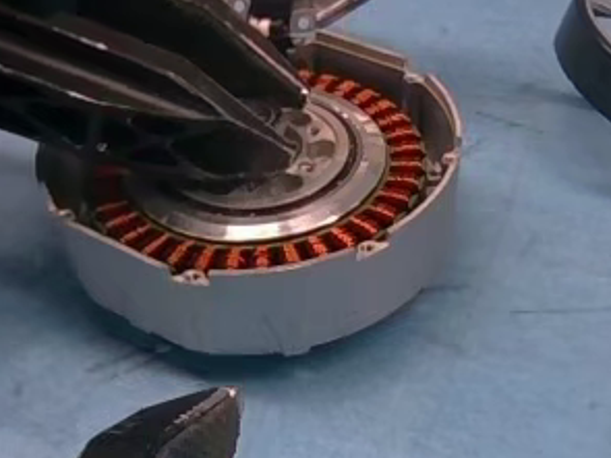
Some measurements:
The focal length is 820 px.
Q1. How much farther than pixel (123, 125) is pixel (529, 199) from the camera?
A1. Along the optical axis, pixel (529, 199) is offset behind pixel (123, 125) by 5.6 cm.

Q2. depth of pixel (518, 144)
A2. The depth of pixel (518, 144) is 24.2 cm.

Q3. Any idea how far pixel (467, 361) is from pixel (531, 355)?
A3. A straight line from pixel (467, 361) to pixel (531, 355) would be 1.5 cm long.

Q4. How far does the camera sit from pixel (255, 42)?
A4. The depth of pixel (255, 42) is 19.9 cm.

